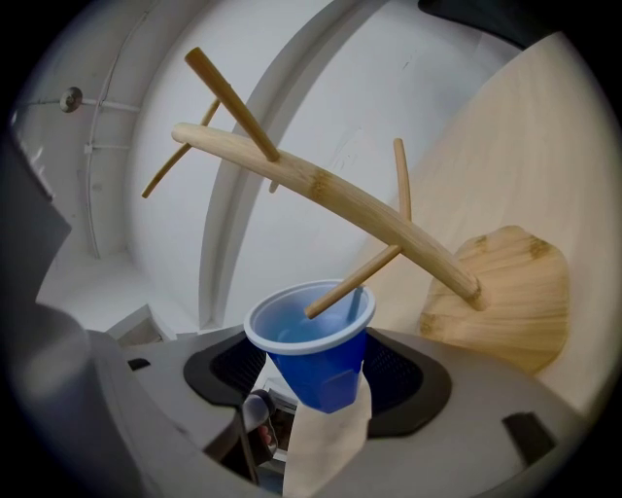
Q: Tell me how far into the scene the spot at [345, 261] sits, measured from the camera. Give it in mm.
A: 716
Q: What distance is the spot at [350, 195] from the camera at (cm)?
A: 7.7
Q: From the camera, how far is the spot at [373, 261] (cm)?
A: 8.5
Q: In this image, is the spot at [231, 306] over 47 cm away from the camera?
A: Yes.
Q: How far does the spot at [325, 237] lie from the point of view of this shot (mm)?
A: 703
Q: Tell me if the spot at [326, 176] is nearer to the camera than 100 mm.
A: Yes.
